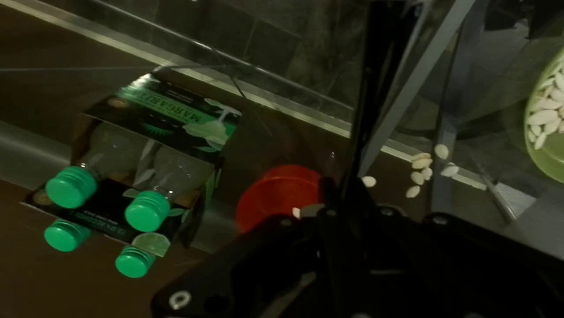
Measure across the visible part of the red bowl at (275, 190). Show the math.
True size: about 10.3 cm
Edges: (236, 208), (321, 177)
Size in the image = sqrt((321 - 236)^2 + (208 - 177)^2) = 90 px
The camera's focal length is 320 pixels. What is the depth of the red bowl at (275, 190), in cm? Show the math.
Distance from the camera = focal length * true size / size in the image = 320 * 10.3 / 90 = 36.6 cm
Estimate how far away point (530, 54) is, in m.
0.302
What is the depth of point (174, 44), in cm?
33.9
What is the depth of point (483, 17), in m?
0.295
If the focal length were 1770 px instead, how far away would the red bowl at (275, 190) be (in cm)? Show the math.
Distance from the camera = focal length * true size / size in the image = 1770 * 10.3 / 90 = 202.6 cm
